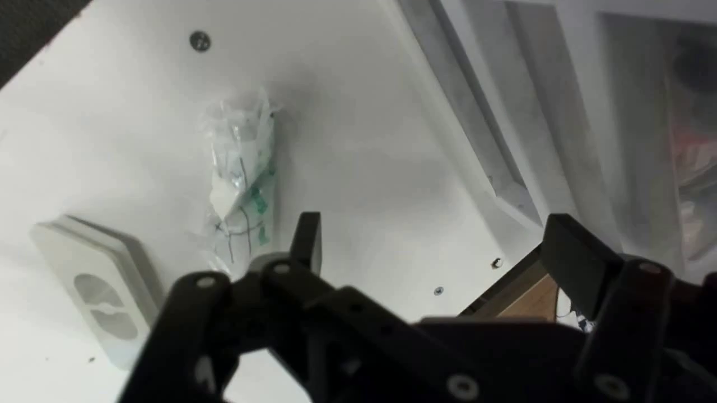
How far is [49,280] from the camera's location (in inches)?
7.44

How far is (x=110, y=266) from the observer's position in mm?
193

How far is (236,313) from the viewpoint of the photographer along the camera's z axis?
0.108 m

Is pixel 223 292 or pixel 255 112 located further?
pixel 255 112

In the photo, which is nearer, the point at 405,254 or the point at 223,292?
the point at 223,292

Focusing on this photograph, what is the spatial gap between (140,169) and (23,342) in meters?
0.106

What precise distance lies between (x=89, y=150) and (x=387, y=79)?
0.136 m

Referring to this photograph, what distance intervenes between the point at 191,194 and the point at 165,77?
0.178ft

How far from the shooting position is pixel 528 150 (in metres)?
0.172

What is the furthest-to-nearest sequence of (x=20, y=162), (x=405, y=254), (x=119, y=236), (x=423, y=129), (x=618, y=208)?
(x=405, y=254), (x=423, y=129), (x=119, y=236), (x=20, y=162), (x=618, y=208)

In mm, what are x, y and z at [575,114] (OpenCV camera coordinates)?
(74, -31, 142)

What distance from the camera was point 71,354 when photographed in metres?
0.210

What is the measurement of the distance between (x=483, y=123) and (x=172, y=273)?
17.8 centimetres

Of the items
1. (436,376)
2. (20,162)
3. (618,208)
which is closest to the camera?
(436,376)

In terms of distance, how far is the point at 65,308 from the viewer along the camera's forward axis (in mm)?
198

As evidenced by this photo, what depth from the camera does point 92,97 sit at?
6.37 inches

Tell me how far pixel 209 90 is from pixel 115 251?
0.088 metres

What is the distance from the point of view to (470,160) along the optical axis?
9.72 inches

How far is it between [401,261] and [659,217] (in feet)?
0.503

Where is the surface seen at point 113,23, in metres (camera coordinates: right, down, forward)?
(-0.092, -0.067, 0.153)

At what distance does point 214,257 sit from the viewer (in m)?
0.214

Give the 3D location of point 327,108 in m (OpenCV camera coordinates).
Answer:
(-0.016, -0.046, 0.199)

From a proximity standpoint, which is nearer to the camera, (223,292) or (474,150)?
(223,292)
